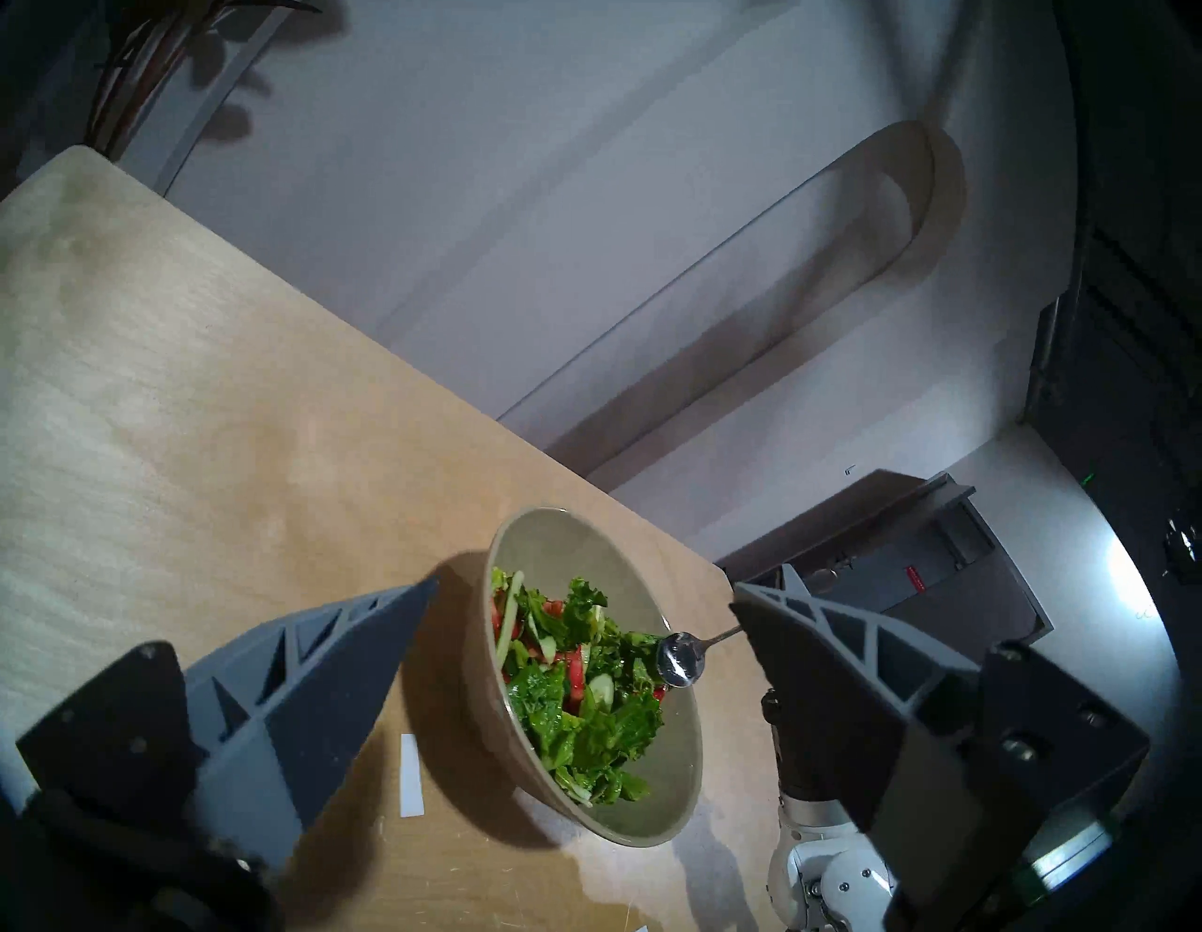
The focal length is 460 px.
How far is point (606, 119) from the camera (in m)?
1.249
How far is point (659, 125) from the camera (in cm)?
114.0
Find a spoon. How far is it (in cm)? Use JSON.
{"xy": [682, 652], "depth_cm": 34.0}
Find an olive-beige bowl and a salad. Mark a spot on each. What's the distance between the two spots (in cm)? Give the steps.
Olive-beige bowl: at (552, 545), depth ≈ 35.2 cm
Salad: at (586, 687), depth ≈ 30.9 cm
Gap in the image plane ≈ 9.6 cm
Depth gap = 35.2 - 30.9 = 4.3 cm
Straight-line distance = √(gap in the image plane² + depth gap²) = √(9.6² + 4.3²) = 10.5 cm
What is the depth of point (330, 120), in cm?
106.7
